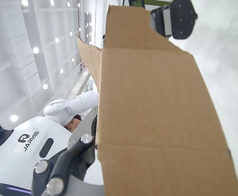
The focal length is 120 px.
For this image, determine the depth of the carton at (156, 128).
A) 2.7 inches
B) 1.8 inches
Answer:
A) 2.7 inches
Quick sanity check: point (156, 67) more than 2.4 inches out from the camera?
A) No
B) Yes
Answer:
B) Yes
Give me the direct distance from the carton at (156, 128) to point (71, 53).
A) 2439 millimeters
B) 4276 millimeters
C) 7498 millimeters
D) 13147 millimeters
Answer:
C) 7498 millimeters
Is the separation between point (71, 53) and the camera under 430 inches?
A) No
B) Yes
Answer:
B) Yes
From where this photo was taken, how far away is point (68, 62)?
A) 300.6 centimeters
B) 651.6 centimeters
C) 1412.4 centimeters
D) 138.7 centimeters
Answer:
B) 651.6 centimeters
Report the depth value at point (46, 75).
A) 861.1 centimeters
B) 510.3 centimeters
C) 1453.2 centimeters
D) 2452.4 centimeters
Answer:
B) 510.3 centimeters
